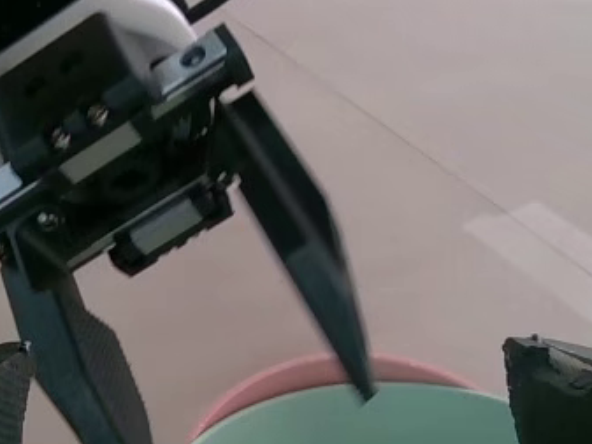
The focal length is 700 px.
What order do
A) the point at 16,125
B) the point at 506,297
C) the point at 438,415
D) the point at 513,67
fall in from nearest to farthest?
the point at 16,125 < the point at 438,415 < the point at 506,297 < the point at 513,67

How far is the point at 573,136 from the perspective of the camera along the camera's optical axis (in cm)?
53.8

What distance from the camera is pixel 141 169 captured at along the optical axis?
0.165 m

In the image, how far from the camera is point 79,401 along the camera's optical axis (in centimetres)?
14.1

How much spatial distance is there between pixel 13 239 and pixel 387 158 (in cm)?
37.3

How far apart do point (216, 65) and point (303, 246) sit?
0.146 feet

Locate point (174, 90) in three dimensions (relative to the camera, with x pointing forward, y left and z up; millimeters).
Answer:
(154, 27, 29)

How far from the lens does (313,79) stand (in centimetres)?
58.0

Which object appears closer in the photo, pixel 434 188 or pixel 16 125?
pixel 16 125

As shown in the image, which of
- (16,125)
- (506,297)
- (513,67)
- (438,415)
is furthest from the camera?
(513,67)

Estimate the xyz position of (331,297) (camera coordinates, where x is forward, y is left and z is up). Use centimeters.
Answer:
(15.5, -0.7, -1.7)

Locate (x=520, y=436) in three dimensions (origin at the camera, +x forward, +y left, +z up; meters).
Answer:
(0.099, -0.031, -0.030)

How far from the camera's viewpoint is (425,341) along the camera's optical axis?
1.182ft

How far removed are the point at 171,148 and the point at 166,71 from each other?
19mm

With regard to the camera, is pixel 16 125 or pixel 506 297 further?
pixel 506 297

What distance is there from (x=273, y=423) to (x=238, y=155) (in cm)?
12.4

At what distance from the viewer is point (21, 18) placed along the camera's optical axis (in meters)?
0.136

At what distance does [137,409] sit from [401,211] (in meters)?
0.314

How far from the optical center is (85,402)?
140mm

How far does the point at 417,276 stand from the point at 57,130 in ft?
0.933

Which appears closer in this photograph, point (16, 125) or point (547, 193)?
point (16, 125)

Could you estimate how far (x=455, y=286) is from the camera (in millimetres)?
396

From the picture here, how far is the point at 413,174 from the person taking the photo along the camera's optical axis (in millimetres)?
482
